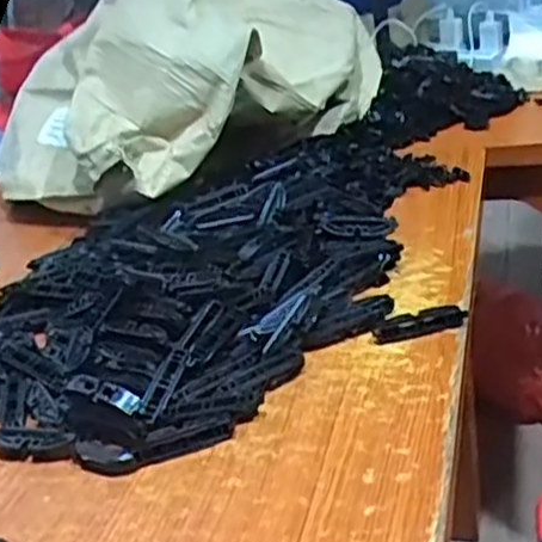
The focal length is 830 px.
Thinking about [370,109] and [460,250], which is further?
[370,109]

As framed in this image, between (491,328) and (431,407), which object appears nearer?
(431,407)

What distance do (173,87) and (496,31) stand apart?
2.085ft

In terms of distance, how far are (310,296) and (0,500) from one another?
0.956 ft

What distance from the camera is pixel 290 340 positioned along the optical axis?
0.692 meters

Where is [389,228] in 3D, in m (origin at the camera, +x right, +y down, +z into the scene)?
(0.124, -0.044, 0.856)

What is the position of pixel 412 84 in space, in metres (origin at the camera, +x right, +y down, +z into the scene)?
(0.209, -0.276, 1.200)

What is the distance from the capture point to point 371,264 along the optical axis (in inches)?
30.88

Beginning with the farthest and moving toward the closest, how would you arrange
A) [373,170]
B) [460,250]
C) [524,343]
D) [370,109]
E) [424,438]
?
[524,343] > [370,109] > [373,170] > [460,250] > [424,438]

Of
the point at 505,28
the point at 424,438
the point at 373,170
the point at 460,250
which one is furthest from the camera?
the point at 505,28

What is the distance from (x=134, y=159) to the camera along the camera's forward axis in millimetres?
990

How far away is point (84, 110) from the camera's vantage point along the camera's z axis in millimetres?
1010

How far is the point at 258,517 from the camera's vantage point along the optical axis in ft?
1.797

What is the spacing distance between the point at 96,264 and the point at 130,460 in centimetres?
29.6

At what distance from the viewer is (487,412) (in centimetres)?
138.0

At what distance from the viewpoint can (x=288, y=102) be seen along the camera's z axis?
1.059 metres

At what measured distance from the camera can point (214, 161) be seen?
1104mm

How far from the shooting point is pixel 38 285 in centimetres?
84.1

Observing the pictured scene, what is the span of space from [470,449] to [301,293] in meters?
0.711

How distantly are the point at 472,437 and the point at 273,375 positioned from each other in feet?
2.544

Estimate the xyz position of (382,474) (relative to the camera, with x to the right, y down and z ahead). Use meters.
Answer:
(0.075, 0.137, 0.561)

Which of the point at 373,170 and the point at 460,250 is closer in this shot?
the point at 460,250

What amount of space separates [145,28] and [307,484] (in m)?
0.687
